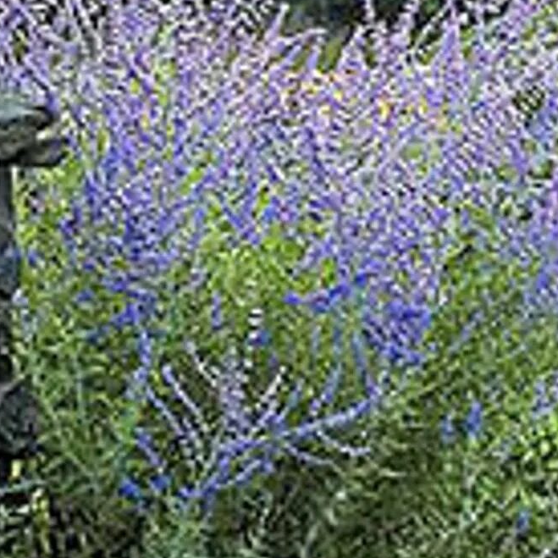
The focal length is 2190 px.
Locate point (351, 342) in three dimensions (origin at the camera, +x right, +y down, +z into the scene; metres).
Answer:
(0.13, 0.12, 4.01)

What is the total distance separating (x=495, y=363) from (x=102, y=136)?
0.86 m

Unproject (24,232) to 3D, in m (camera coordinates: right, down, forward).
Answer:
(-0.49, -0.09, 4.23)

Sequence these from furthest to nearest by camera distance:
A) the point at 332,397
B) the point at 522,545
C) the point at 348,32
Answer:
the point at 348,32 → the point at 522,545 → the point at 332,397

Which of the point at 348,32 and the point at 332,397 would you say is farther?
the point at 348,32

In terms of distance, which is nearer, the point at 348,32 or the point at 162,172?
the point at 162,172

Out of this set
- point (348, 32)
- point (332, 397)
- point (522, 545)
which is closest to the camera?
point (332, 397)

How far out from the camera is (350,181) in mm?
4044

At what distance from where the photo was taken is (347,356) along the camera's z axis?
406cm

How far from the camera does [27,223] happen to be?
4.27 metres

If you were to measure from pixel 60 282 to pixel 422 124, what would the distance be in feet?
2.54

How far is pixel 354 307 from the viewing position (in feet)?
13.1

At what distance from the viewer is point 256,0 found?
4.37 m

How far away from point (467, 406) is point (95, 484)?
75 centimetres

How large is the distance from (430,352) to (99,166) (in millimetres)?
700

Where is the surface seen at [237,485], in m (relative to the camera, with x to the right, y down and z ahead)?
(-0.07, 0.37, 3.94)

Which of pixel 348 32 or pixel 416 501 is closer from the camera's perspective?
pixel 416 501

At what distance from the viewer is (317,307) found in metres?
3.95

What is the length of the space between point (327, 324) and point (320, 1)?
481 inches

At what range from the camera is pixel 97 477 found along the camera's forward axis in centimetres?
395

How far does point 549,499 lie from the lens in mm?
4536

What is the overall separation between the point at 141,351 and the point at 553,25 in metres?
5.53

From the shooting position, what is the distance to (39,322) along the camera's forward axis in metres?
4.02
